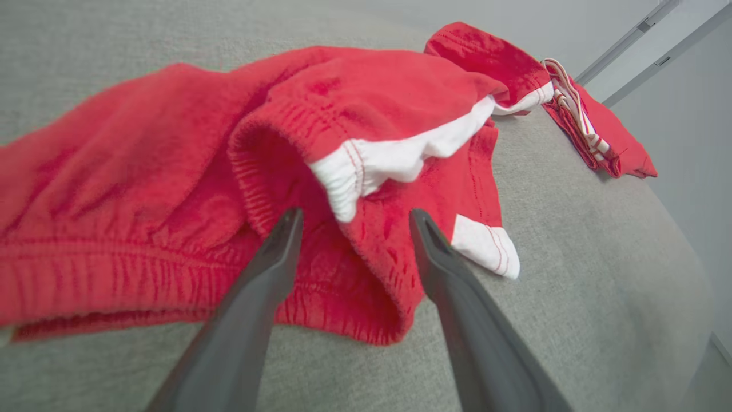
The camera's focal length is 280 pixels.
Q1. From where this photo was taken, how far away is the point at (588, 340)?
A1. About 187 millimeters.

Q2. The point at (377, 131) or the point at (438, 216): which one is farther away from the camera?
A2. The point at (438, 216).

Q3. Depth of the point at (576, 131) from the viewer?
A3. About 334 millimeters.

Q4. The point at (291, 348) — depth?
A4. About 114 millimeters.

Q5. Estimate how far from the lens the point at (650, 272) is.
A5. About 267 millimeters.

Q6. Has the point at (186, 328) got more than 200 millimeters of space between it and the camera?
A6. Nope.

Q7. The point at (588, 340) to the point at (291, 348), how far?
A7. About 201 millimeters.

